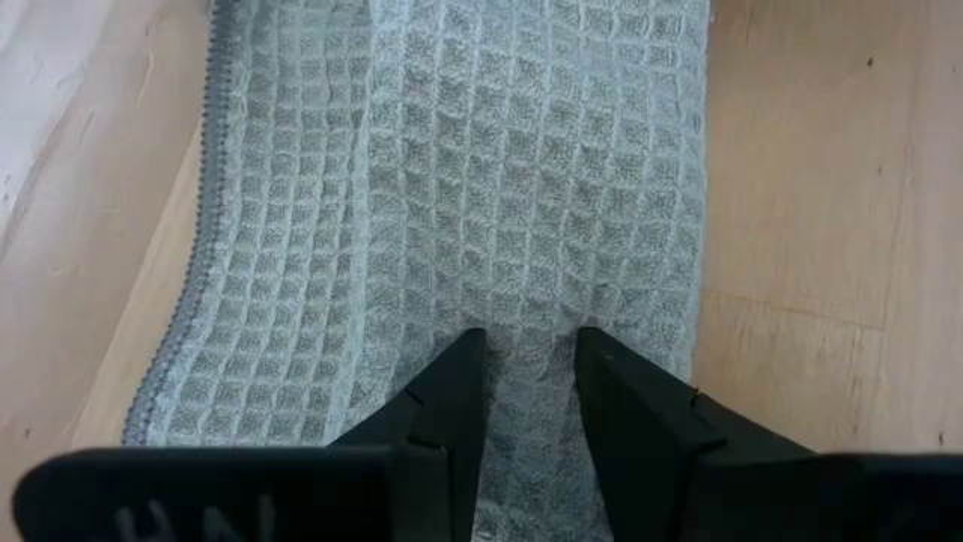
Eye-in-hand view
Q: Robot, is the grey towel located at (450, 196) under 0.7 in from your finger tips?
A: no
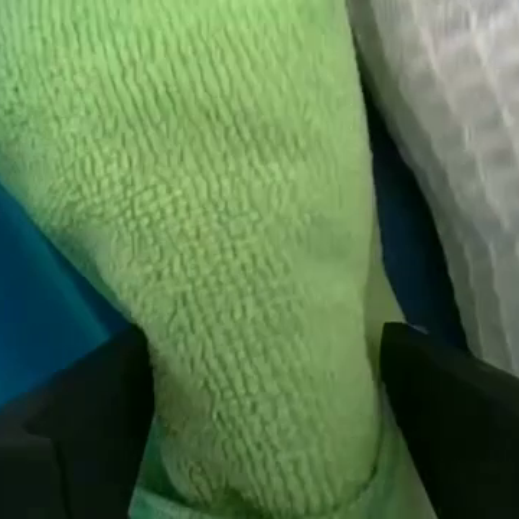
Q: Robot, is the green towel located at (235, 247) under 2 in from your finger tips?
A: yes
